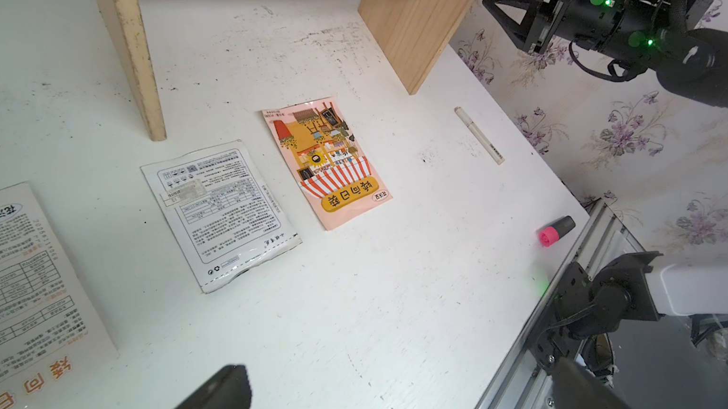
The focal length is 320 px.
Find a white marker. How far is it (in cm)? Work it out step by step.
Position in the image: (463, 116)
Edge pixels: (456, 107), (502, 163)
Size in pixels = √((502 - 456)² + (163 - 107)²) = 72 px
True size ≈ 13.4 cm
Distance = focal length × true size / size in pixels = 320 × 13.4 / 72 = 59.6 cm
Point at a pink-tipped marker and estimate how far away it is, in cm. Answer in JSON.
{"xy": [548, 235], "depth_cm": 55.8}
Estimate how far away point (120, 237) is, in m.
0.30
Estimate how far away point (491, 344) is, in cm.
42.9
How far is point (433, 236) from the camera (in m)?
0.46
